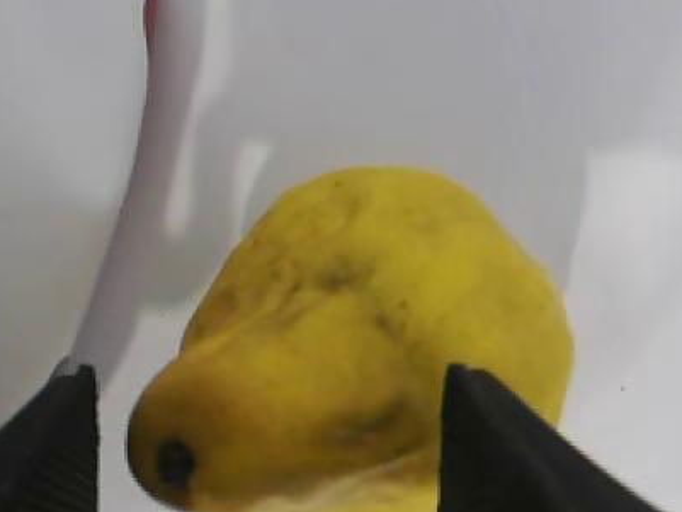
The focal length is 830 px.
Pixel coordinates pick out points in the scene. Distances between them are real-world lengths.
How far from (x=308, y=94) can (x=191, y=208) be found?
3.9 centimetres

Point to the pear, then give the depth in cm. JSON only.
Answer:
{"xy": [386, 334], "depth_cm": 12.4}

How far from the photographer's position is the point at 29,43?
0.14 m

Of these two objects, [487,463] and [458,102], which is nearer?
[487,463]

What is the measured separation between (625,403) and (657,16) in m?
0.08

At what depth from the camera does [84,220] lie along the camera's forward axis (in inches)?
5.79

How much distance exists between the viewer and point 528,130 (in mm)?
186

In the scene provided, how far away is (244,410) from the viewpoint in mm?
107

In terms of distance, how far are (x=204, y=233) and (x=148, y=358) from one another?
0.110 ft

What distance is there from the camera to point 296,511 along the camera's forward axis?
0.12m

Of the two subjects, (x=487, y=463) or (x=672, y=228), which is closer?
(x=487, y=463)

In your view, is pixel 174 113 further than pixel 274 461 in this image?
Yes

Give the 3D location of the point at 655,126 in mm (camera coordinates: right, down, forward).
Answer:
(66, -27, 182)

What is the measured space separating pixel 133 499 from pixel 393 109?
0.11 metres

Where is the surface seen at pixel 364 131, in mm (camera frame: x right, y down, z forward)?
(5, -28, 190)

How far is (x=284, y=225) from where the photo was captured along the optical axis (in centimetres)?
14.3

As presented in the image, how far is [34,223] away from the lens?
0.13 metres

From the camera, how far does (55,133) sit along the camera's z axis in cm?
14.2
